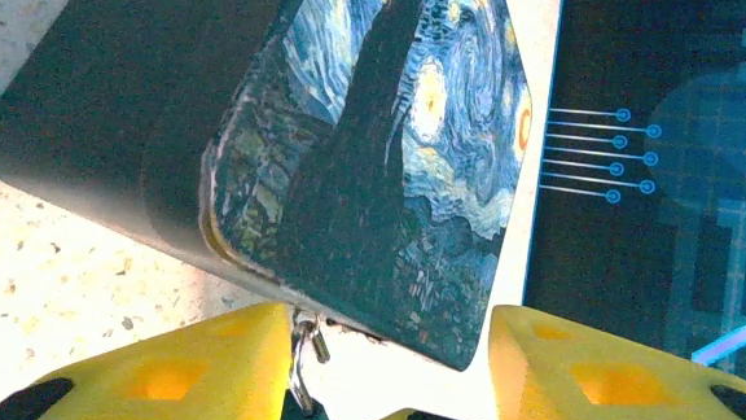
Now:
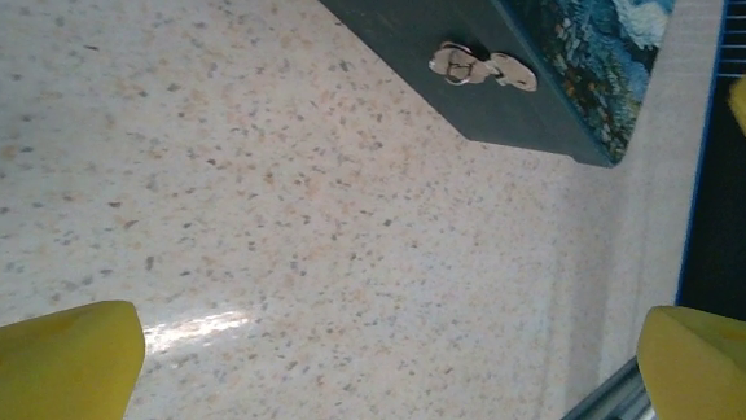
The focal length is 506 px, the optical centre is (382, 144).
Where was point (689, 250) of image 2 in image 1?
hidden
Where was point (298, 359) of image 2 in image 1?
out of view
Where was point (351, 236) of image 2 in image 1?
out of view
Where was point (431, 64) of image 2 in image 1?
hidden
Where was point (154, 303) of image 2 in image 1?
out of view
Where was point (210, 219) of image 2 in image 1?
out of view
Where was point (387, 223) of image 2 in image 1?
out of view
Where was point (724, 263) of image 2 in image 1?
hidden
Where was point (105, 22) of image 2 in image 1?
out of view
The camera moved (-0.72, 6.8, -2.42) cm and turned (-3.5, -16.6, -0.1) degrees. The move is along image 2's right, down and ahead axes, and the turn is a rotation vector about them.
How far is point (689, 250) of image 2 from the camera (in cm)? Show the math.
Match in image 1: hidden, so can't triangulate
Estimated depth ≈ 67.2 cm
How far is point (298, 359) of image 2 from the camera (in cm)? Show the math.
Match in image 1: out of view, so can't triangulate
Estimated depth ≈ 20.0 cm
